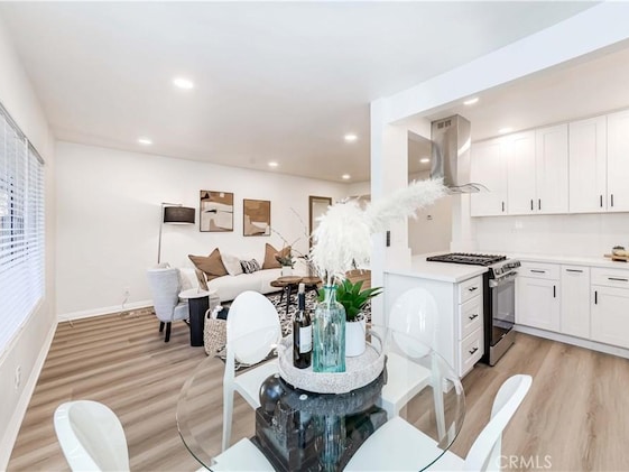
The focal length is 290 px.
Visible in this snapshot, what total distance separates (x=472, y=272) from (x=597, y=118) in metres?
2.40

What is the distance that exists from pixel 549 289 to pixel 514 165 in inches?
61.6

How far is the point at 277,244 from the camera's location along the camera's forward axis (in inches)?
256

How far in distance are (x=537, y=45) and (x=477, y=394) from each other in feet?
8.01

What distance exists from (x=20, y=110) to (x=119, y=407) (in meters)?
2.30

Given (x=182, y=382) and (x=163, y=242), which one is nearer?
(x=182, y=382)

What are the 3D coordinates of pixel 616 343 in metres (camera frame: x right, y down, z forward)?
(2.91, 1.04, 2.67)

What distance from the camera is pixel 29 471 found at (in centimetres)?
161

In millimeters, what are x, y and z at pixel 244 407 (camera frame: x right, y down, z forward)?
(-310, 769, 1316)

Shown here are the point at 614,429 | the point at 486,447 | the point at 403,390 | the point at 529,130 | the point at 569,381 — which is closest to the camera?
the point at 486,447

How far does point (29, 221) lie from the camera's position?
8.88 ft

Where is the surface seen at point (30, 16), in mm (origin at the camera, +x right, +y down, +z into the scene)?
(-1617, -1256, 1733)

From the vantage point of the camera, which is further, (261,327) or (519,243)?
(519,243)

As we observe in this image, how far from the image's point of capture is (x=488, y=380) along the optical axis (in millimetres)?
2341

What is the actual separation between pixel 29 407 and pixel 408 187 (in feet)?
9.72

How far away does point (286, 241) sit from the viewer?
664cm

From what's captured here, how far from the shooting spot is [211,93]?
264 cm

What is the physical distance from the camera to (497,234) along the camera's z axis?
156 inches

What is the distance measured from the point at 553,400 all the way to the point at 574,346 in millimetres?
1314

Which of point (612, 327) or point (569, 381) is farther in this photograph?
point (612, 327)

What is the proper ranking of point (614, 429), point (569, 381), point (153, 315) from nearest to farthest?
point (614, 429) → point (569, 381) → point (153, 315)

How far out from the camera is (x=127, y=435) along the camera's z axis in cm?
184

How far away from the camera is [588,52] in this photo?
1.57m
